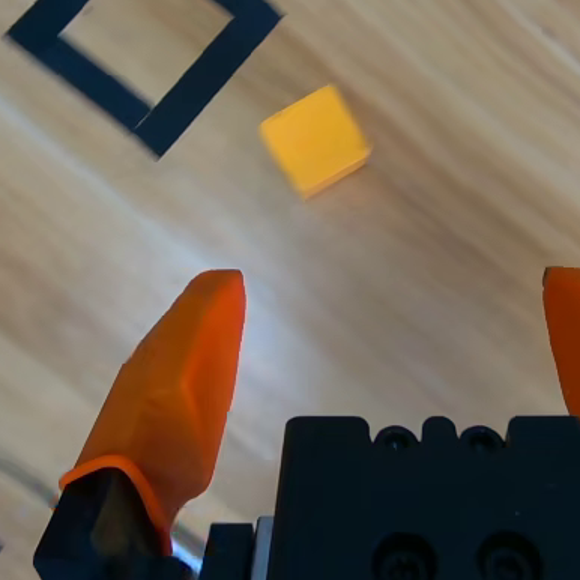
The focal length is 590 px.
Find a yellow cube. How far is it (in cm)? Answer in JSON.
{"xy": [316, 140], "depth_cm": 27.6}
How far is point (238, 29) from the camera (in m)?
0.312
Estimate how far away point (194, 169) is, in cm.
30.9
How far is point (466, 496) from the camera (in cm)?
7.2
